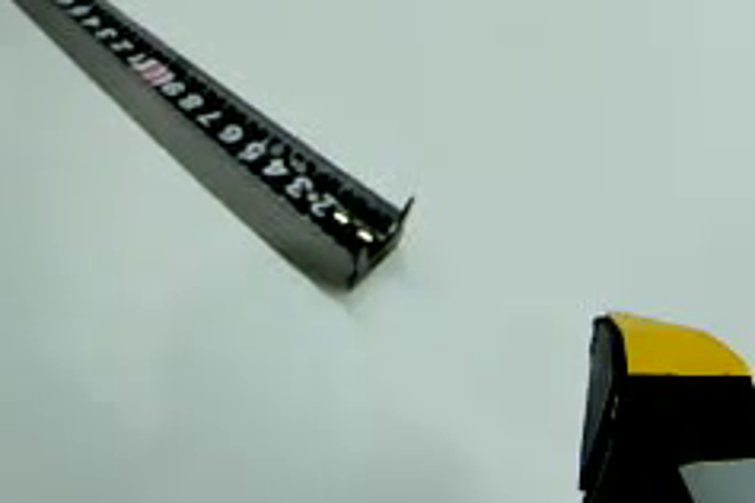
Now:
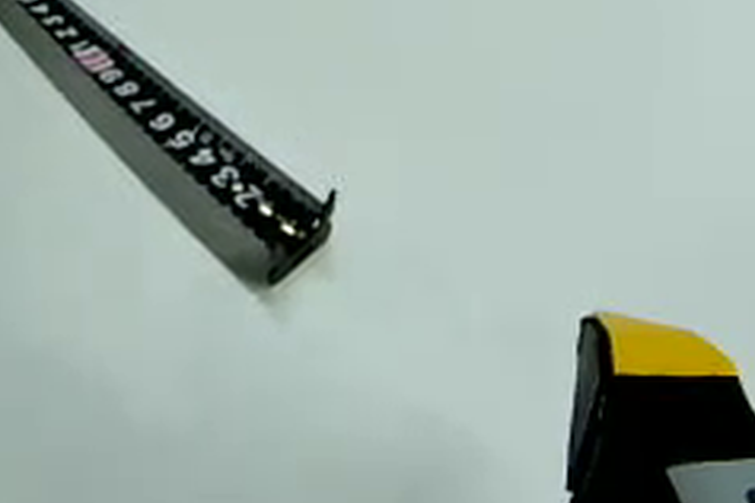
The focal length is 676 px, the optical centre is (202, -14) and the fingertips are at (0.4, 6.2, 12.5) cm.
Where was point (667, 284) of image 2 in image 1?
[690, 283]
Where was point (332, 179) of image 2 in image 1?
[407, 187]
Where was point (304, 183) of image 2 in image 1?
[379, 191]
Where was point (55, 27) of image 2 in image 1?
[109, 39]
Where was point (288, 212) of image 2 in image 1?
[365, 219]
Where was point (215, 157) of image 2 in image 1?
[287, 168]
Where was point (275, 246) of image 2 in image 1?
[358, 252]
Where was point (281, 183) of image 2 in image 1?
[357, 191]
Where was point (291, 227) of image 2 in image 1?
[368, 234]
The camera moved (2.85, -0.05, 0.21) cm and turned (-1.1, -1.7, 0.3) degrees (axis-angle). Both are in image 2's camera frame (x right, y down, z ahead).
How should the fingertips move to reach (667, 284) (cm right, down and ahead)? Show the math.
In image 1: (690, 283)
Lens distortion: too large to triangulate
Depth: about 16.0 cm
Right of the camera: about 14.6 cm
Down from the camera: about 9.4 cm
From the fingertips = (right, down, depth) - fingertips = (14.6, 9.4, 16.0) - (0.4, 6.2, 12.5) = (14.2, 3.2, 3.5) cm
If I closed now, would that point be between the fingertips? no
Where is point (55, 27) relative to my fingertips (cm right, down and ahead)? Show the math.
In image 1: (109, 39)
Lens distortion: small
Corrected for the turn = (109, 39) rotated by (1.1, 1.7, -0.3) degrees = (130, 26)
Disparity in x = 130 - 55 = 75 px
Pixels from centre = 130 - 202 = -72 px
Depth = (focal length * move right - pixels from centre * move ahead) / disparity = (676 * 2.85 - (-72) * 0.21) / 75 = (1926.6 - (-15.12)) / 75 = 1941.72 / 75 = 25.9 cm
Right of the camera = (x - centre x) * depth / focal length = (55 - 202) * 25.9 / 676 = -5.6 cm
Down from the camera = (y - centre y) * depth / focal length = (27 - (-14)) * 25.9 / 676 = 1.6 cm
From the fingertips = (right, down, depth) - fingertips = (-5.6, 1.6, 25.9) - (0.4, 6.2, 12.5) = (-6.0, -4.6, 13.4) cm
If I closed now, would that point be between the fingertips? no
